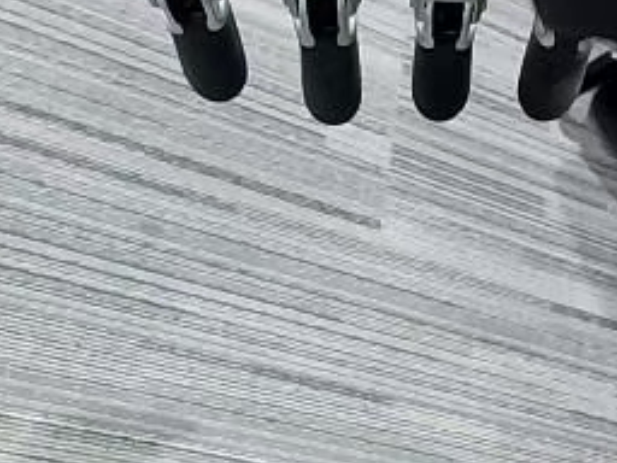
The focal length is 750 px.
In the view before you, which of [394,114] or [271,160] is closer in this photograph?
[271,160]

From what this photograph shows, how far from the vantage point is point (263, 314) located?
1.986ft

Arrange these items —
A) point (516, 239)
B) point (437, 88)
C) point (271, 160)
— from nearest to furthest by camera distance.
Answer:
point (437, 88) → point (271, 160) → point (516, 239)

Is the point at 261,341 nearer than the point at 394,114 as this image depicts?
Yes

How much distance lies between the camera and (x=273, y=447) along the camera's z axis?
1.855 feet

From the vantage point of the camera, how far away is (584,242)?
30.45 inches

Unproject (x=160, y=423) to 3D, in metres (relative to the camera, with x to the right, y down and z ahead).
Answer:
(-0.105, 0.138, 0.546)

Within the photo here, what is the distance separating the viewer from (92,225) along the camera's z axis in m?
0.588

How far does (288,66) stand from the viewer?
712 mm

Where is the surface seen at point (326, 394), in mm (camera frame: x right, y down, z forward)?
(15, 131, 597)

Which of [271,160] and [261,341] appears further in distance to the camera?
[271,160]

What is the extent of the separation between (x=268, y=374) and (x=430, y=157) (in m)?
0.282

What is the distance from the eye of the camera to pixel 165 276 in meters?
0.591

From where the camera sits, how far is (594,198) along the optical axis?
80.8 centimetres

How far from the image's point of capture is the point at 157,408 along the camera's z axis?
54.9cm

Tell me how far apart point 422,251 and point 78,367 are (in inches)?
12.35

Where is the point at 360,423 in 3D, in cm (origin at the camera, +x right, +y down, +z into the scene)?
(4.2, 15.5, 59.8)

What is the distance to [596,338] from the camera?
0.727m

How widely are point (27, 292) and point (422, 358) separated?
0.317 m

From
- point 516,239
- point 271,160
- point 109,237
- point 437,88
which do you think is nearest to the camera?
point 437,88

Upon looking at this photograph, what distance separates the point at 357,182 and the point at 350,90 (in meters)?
0.495

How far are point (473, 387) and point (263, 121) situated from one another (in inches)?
11.80

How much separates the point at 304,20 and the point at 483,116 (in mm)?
651
